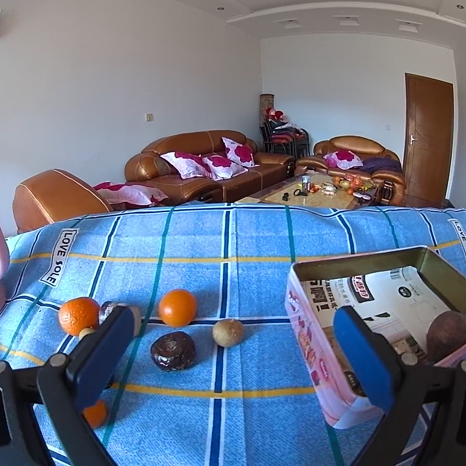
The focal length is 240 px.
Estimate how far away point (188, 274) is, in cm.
27.2
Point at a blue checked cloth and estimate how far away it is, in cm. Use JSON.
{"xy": [243, 415], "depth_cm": 13.6}
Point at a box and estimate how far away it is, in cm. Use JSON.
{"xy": [346, 408], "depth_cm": 10.5}
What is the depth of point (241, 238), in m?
0.30
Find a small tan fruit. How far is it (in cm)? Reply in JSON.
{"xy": [227, 331], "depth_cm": 19.1}
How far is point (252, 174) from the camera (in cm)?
261.5
